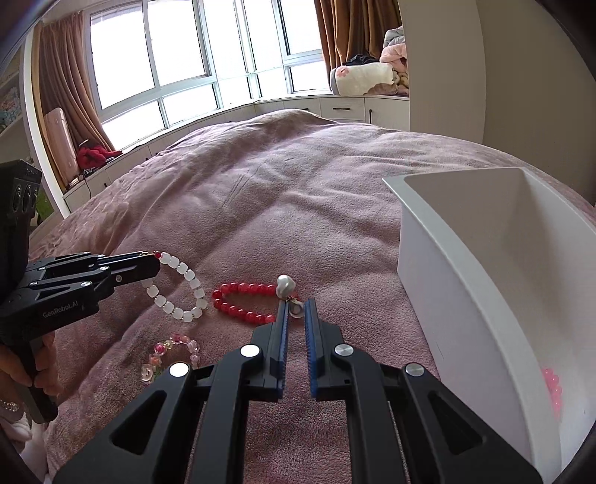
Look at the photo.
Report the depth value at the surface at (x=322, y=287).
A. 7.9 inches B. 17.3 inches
A. 7.9 inches
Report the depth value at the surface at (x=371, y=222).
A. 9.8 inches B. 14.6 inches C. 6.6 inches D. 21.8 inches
A. 9.8 inches
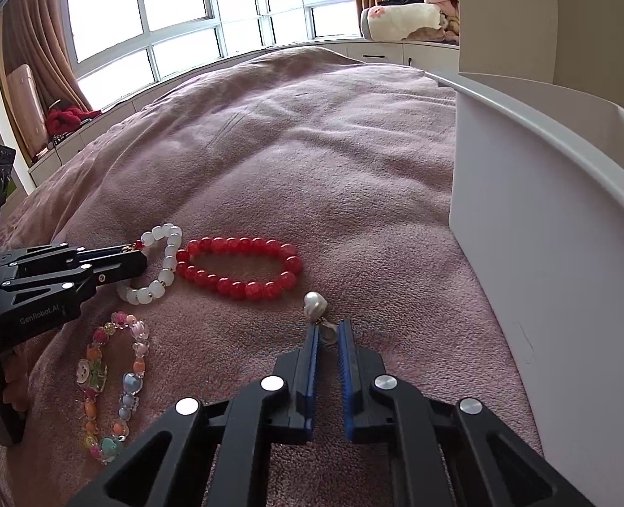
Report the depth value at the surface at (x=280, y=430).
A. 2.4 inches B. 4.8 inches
A. 2.4 inches
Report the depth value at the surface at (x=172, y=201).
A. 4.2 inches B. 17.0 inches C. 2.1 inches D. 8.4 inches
D. 8.4 inches
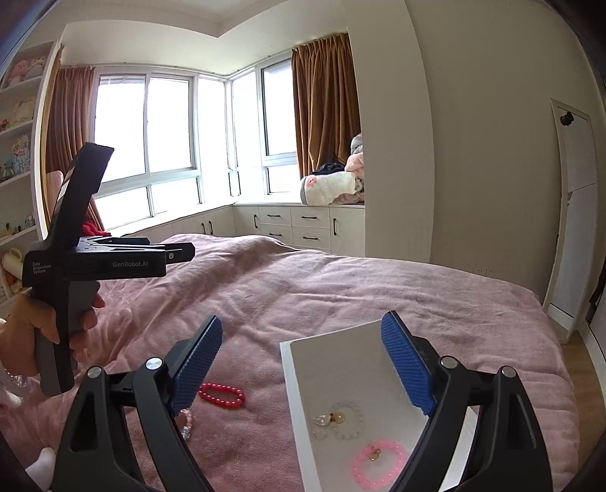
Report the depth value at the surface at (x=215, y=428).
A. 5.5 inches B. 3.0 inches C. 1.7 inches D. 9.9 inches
D. 9.9 inches
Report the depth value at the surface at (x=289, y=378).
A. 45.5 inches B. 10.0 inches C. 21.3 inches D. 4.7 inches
B. 10.0 inches
